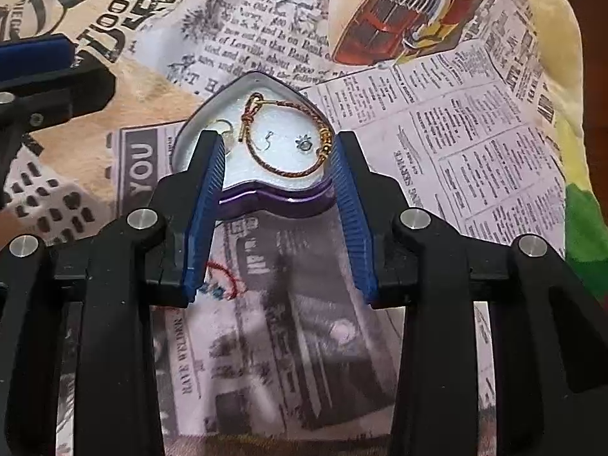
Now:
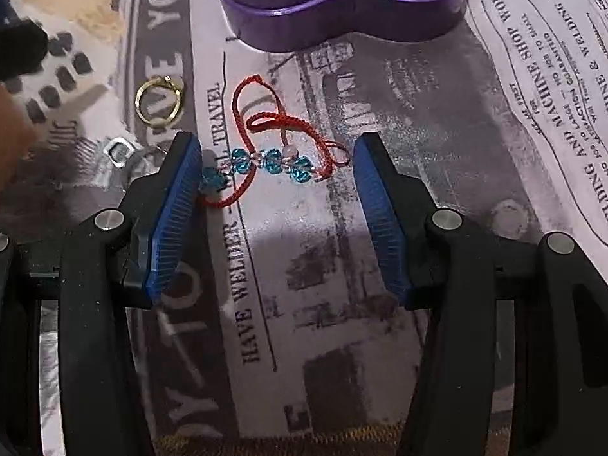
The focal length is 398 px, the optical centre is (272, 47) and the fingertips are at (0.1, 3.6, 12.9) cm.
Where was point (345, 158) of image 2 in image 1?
[245, 287]
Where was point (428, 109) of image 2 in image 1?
[299, 263]
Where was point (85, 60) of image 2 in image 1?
[89, 213]
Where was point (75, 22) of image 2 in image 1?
[81, 184]
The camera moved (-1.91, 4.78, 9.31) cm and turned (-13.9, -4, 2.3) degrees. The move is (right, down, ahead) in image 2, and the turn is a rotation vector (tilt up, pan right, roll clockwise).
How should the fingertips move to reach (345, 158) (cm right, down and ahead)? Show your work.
Match in image 1: (245, 287)
Lens distortion: too large to triangulate
Estimated depth ≈ 12.0 cm
Right of the camera ≈ 2.3 cm
Down from the camera ≈ 3.5 cm
Offset = (right, down, depth) - fingertips = (2.3, 3.5, 12.0) - (0.1, 3.6, 12.9) = (2.2, -0.1, -0.9) cm
Between the fingers? maybe
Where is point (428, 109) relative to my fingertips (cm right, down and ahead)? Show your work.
Match in image 1: (299, 263)
Lens distortion: noticeable, but triangulation still works here
Without the rotation = (299, 263) rotated by (13.9, 4, -2.3) degrees = (330, 150)
Shift in x = 330 - 428 = -98 px
Pixels from centre = 330 - 272 = 58 px
Depth = (focal length · move right - pixels from centre · move ahead) / shift = (398 · (-1.91) - 58 · 9.31) / (-98) = (-760.18 - 539.98) / (-98) = -1300.16 / (-98) = 13.3 cm
Right of the camera ≈ 5.6 cm
Down from the camera ≈ 2.2 cm
Offset = (right, down, depth) - fingertips = (5.6, 2.2, 13.3) - (0.1, 3.6, 12.9) = (5.5, -1.4, 0.4) cm
Between the fingers? no
